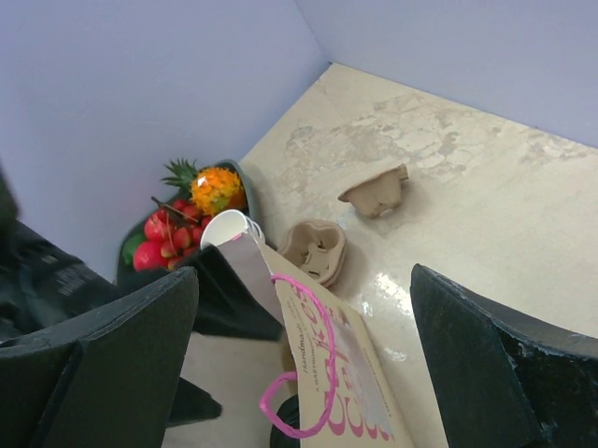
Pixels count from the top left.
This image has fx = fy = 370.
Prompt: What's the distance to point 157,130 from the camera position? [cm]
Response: Approx. 75.3 cm.

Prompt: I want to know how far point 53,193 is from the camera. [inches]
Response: Approx. 27.9 in.

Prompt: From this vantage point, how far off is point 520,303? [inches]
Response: Approx. 16.9 in.

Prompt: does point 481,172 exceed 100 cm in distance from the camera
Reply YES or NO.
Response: NO.

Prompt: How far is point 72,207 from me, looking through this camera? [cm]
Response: Approx. 74.0 cm.

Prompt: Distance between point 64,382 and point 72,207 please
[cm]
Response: Approx. 80.2 cm.

